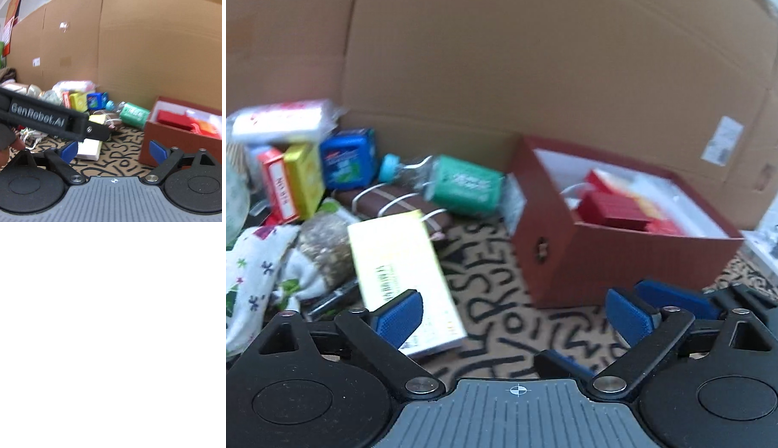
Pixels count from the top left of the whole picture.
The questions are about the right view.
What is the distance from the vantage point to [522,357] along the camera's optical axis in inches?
10.11

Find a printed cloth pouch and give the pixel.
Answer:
(233, 293)

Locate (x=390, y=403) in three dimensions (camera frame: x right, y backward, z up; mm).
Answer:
(-23, -55, -37)

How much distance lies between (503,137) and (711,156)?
1.272 feet

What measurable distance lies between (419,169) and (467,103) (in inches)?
3.78

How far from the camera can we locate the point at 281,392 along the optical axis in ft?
0.164

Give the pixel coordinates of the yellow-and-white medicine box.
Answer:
(404,284)

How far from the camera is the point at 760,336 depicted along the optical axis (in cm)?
6.5

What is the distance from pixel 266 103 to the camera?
0.288 metres

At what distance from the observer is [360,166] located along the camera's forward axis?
0.312 metres

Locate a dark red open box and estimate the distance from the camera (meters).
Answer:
(613,224), 0.257 meters

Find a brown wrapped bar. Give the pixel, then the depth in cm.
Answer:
(391, 201), 31.4 cm

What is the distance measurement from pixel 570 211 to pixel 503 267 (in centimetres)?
12.1

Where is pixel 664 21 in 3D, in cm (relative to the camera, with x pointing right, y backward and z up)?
(21.3, -31.9, 26.9)

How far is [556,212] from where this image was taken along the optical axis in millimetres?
281

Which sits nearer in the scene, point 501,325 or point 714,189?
point 501,325

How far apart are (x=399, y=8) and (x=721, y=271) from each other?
52.3 cm

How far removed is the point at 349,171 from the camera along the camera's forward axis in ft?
1.021

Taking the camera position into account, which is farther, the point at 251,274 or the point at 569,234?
the point at 569,234

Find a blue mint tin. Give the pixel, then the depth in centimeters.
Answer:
(349, 158), 30.5 centimeters

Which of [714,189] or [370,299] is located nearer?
[370,299]

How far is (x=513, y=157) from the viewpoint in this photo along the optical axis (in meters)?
0.401

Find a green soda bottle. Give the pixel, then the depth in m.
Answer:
[456,182], 0.358 m
